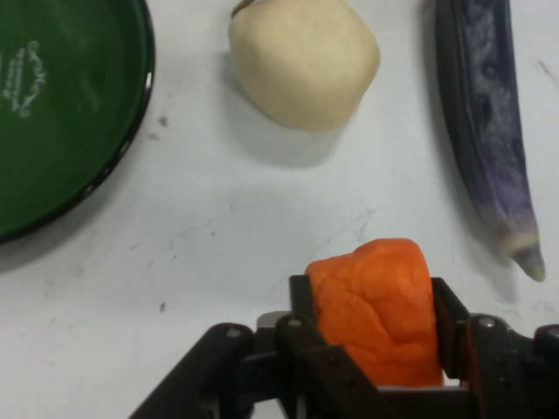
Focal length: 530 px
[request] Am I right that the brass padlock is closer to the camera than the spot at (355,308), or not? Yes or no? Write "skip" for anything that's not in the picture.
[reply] skip
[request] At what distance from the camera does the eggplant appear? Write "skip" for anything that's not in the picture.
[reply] about 30.5cm
